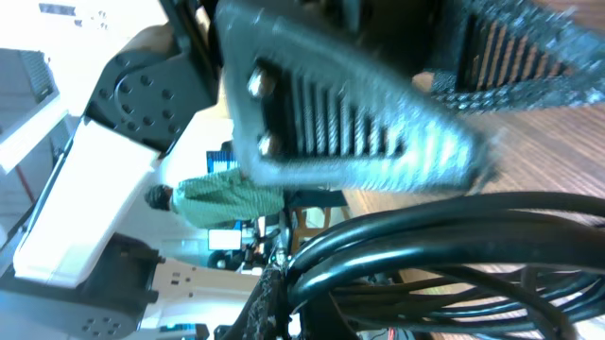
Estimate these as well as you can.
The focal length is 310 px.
> Which lies at a shorter distance from the camera: the point at [204, 93] or the point at [18, 301]?
Of the point at [18, 301] and the point at [204, 93], the one nearer the lens is the point at [204, 93].
> Estimate how far the point at [395, 264] lies from the point at [555, 127] in the physical scene.
The vector from the point at [555, 127] to the point at [395, 264] has a length of 0.259 m.
> Taking 0.1 m as the threshold, is the point at [98, 158] beyond it from the camera? Yes or no?
Yes
> nearer the camera? the point at [113, 95] or the point at [395, 264]
Weighing the point at [113, 95] against the point at [395, 264] for camera distance, the nearer is the point at [395, 264].
> Please tell me whether the point at [555, 127] or the point at [106, 73] is farther from the camera.
Seen from the camera, of the point at [555, 127] and the point at [106, 73] the further one is the point at [555, 127].
